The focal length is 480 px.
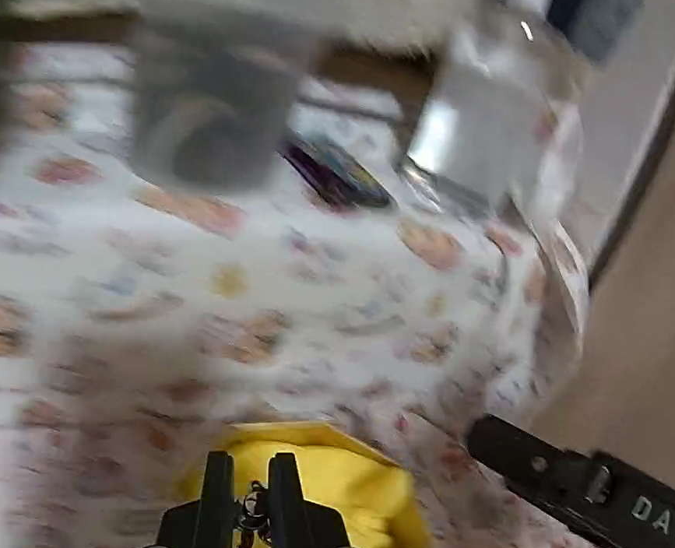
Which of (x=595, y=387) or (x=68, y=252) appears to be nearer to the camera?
(x=68, y=252)

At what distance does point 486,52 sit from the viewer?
266mm

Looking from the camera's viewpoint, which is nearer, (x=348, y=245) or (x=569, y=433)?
(x=348, y=245)

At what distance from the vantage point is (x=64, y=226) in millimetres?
165

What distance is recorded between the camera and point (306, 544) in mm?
78

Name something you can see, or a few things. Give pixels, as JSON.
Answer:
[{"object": "clear bottle", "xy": [497, 88]}, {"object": "clear plastic container", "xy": [216, 111]}]

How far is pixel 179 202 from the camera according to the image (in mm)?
198

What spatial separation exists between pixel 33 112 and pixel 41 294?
12.2 centimetres

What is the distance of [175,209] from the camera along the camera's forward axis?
0.632 ft

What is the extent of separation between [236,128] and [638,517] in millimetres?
209

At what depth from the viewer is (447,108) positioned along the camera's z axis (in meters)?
0.292

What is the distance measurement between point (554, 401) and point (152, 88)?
37.3 centimetres

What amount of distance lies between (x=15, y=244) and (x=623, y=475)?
0.229 m

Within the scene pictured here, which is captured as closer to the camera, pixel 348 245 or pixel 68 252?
pixel 68 252

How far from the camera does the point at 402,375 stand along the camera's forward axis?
0.327m

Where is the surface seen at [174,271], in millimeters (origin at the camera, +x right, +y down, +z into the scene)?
(-71, -2, 199)

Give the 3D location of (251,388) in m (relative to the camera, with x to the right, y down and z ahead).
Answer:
(-0.050, 0.067, 0.270)

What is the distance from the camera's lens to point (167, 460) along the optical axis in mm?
242
